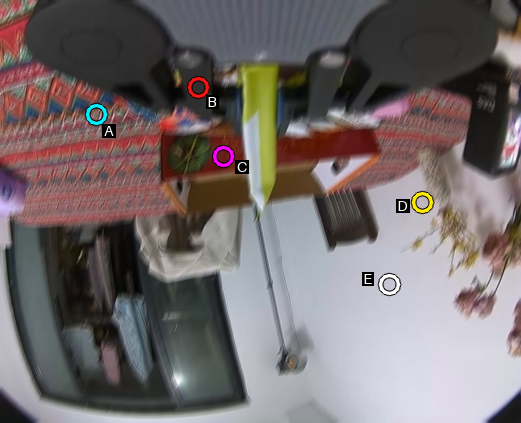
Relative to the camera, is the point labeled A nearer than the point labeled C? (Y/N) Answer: Y
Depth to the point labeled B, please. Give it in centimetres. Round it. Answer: roughly 7 cm
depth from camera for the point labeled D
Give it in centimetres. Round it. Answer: roughly 76 cm
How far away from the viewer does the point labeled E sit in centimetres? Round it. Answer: roughly 92 cm
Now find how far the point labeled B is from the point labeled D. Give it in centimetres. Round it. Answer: roughly 93 cm
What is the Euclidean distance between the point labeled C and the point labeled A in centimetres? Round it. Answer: roughly 17 cm
